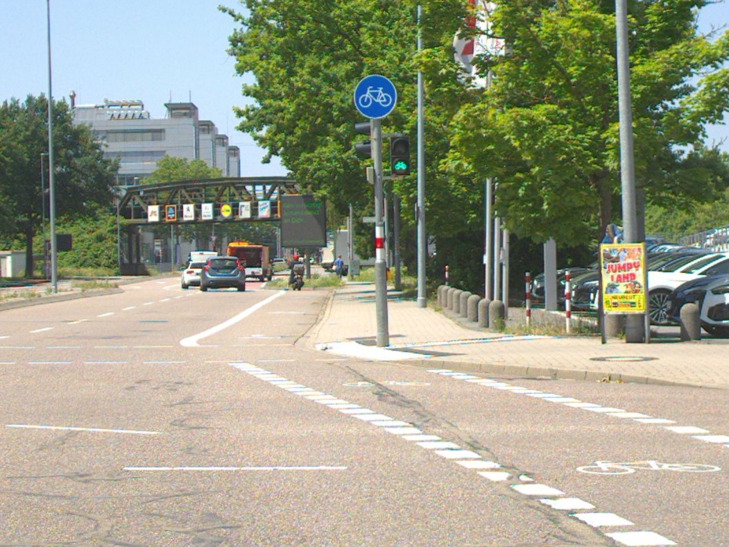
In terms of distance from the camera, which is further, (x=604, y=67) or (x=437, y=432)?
(x=604, y=67)

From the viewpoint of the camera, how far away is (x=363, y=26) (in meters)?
65.4

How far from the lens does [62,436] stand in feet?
57.6

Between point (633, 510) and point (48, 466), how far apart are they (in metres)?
4.22

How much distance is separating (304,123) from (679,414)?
48.2 m

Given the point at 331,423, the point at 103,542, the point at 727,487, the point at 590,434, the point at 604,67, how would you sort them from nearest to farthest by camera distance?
the point at 103,542 < the point at 727,487 < the point at 590,434 < the point at 331,423 < the point at 604,67

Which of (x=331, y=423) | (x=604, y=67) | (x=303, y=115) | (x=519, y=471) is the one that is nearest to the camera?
(x=519, y=471)

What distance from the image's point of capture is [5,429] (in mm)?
18321

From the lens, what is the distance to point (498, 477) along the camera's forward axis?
14.4 meters

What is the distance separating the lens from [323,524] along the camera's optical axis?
480 inches

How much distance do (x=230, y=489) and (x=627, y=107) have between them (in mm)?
21139

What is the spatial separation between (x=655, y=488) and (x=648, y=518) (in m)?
1.38

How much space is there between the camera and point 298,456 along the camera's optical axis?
15.9 meters

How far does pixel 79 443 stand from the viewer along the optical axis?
16.9 metres

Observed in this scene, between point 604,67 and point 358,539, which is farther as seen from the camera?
point 604,67

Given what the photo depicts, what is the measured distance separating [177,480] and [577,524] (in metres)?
3.14

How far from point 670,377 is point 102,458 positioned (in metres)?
9.99

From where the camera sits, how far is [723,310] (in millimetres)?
30153

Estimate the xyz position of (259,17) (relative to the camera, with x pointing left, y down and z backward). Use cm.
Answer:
(297, -714, -6685)

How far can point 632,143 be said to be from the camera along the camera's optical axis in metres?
32.1

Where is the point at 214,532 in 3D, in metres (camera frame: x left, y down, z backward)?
(0.75, 1.28, -11.86)

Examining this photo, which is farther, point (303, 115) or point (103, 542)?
point (303, 115)

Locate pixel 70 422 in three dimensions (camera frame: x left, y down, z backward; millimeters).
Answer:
(2358, 1183, -19040)
